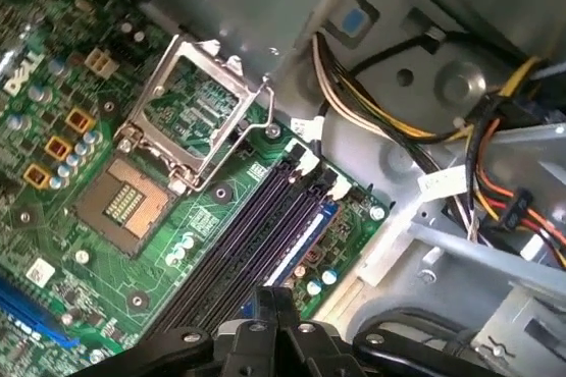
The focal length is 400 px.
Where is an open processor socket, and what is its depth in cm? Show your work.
Location: (132, 201)
Edges: (94, 181), (154, 228)
Apparent size = √((154 - 94)² + (228 - 181)²) = 76 px
Physical size ≈ 4.0 cm
Depth = focal length × physical size / apparent size = 400 × 4.0 / 76 = 21.1 cm
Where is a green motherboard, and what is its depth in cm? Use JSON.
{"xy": [40, 145], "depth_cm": 21.3}
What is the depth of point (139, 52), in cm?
21.1
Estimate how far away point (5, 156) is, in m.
0.21
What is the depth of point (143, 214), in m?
0.22
